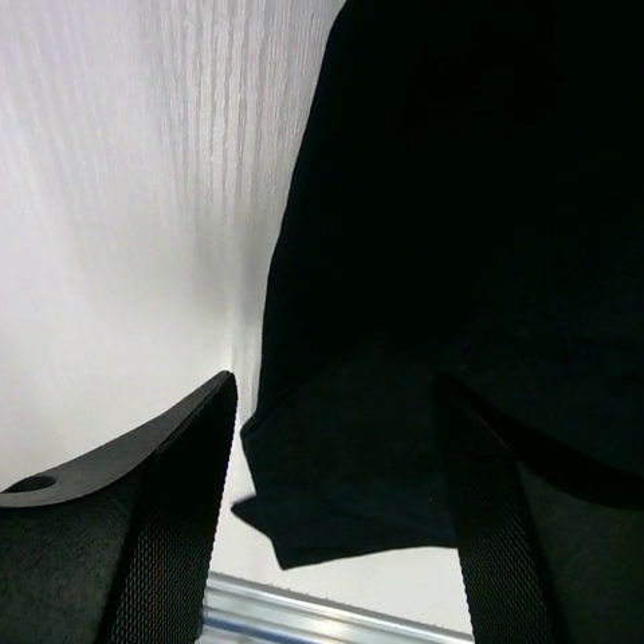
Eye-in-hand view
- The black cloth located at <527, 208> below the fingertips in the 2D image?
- No.
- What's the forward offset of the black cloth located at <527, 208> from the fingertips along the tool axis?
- Around 16 mm.
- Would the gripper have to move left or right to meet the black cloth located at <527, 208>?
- Right.
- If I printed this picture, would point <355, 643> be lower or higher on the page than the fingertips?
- Lower.
